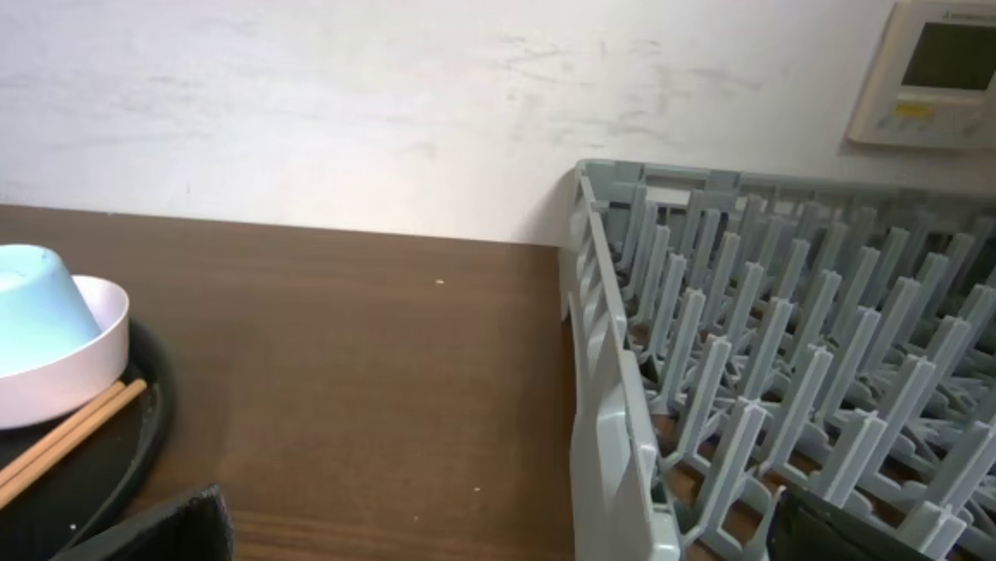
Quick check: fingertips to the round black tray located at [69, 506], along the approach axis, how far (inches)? 5.8
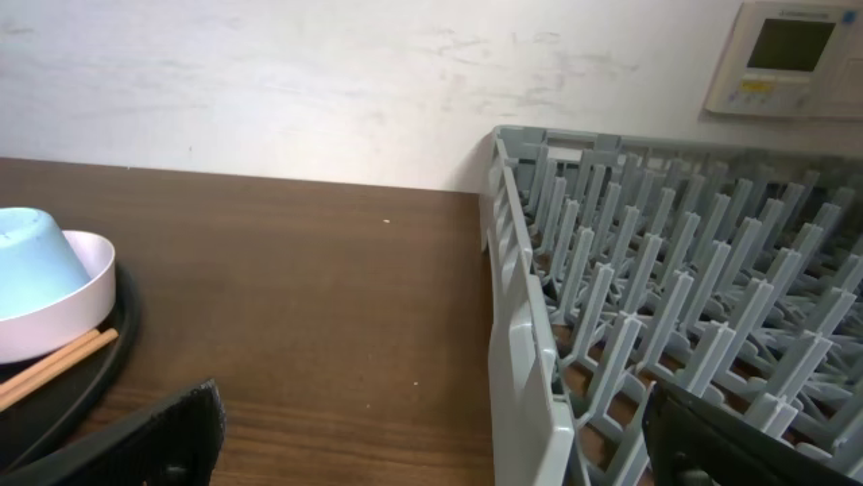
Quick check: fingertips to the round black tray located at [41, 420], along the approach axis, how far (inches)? 5.0
